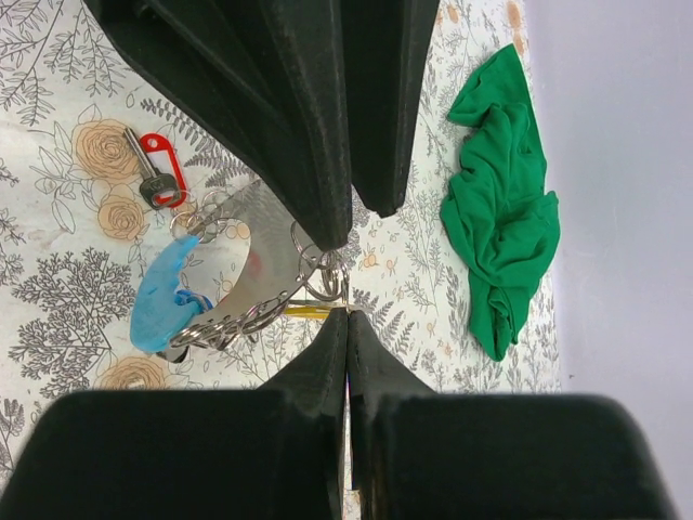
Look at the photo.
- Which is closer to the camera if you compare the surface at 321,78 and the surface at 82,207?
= surface at 321,78
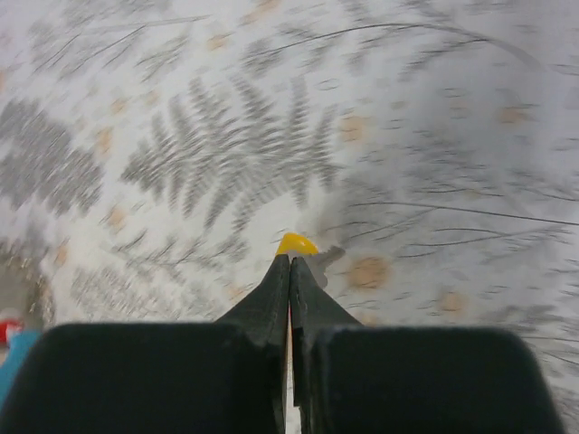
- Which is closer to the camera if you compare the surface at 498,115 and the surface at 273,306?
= surface at 273,306
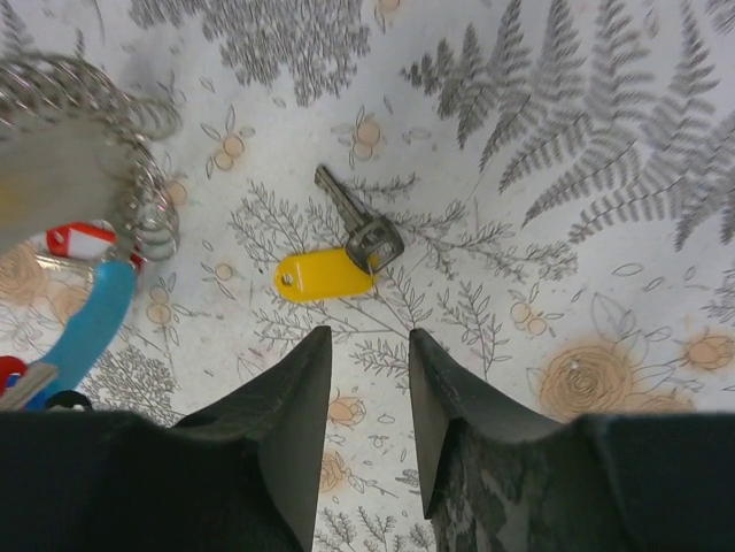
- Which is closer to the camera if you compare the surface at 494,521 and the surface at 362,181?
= surface at 494,521
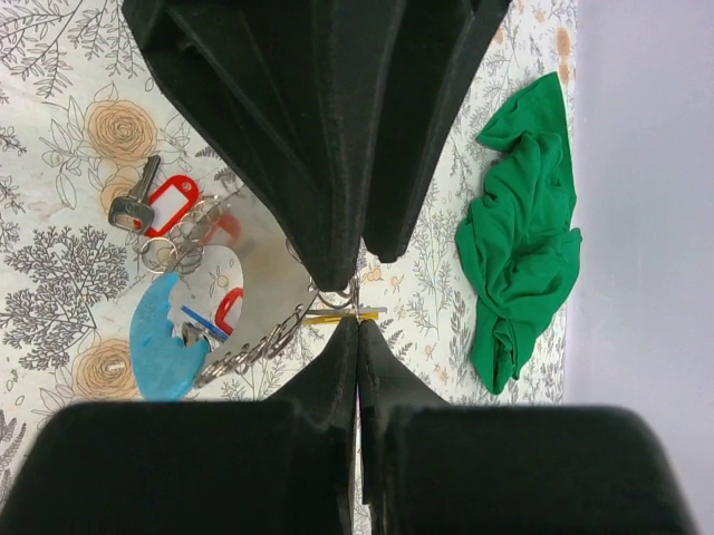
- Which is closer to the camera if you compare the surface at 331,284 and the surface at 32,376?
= surface at 331,284
